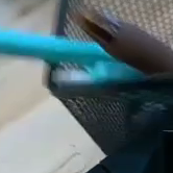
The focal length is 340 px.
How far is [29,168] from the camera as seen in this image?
0.666ft

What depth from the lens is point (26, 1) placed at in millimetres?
288

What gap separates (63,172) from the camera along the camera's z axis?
0.638 feet

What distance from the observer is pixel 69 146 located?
0.202 meters

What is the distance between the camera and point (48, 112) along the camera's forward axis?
0.723 ft

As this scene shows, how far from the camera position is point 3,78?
0.248 metres

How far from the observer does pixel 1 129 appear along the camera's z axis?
224 millimetres
